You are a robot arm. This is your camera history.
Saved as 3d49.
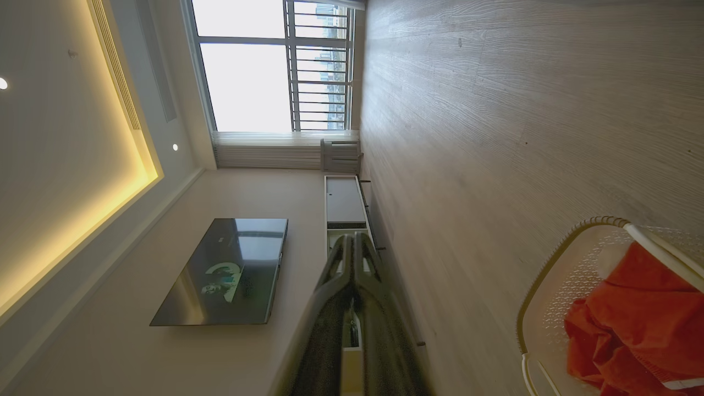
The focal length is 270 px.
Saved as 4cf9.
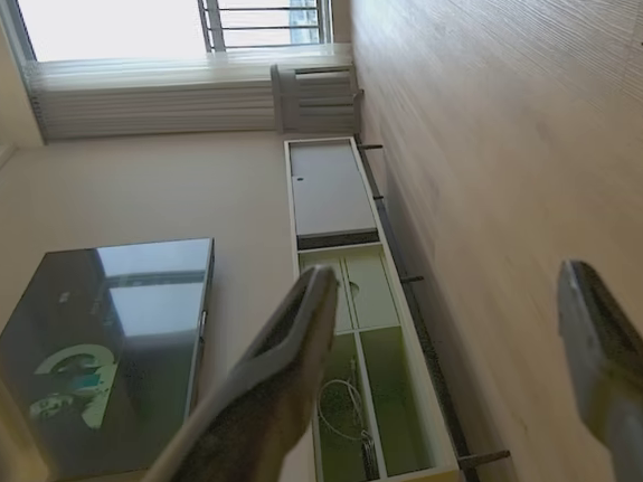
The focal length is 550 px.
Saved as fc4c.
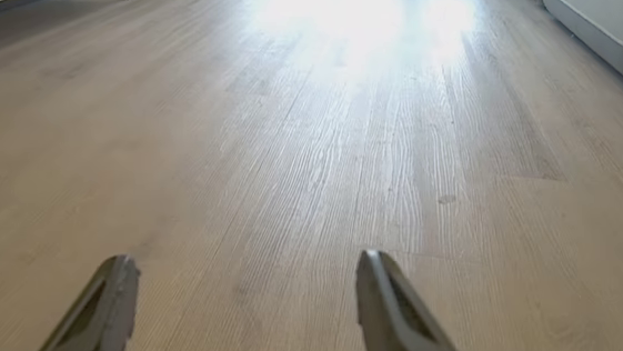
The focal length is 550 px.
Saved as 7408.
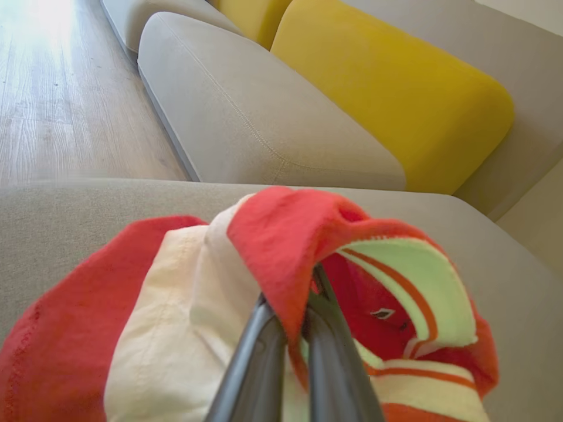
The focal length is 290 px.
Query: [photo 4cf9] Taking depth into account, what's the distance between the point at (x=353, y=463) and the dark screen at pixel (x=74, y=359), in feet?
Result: 3.8 feet
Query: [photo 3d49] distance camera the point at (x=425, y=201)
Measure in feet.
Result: 4.6 feet
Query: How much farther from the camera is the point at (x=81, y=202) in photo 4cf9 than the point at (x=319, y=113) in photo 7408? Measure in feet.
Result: 8.4 feet
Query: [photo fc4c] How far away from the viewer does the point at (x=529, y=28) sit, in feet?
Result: 6.9 feet
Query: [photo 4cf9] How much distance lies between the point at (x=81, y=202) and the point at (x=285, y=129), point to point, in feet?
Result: 4.1 feet
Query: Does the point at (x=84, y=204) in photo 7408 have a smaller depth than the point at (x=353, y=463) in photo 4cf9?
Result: yes
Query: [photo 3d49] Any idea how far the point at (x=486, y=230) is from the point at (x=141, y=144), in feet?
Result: 11.8 feet
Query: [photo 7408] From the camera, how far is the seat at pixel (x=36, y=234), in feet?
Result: 0.8 feet
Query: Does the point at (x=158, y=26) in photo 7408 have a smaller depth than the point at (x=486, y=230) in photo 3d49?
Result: no
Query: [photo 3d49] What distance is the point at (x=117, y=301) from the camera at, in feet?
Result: 6.6 feet
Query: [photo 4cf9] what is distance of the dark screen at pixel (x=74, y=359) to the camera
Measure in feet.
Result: 7.5 feet
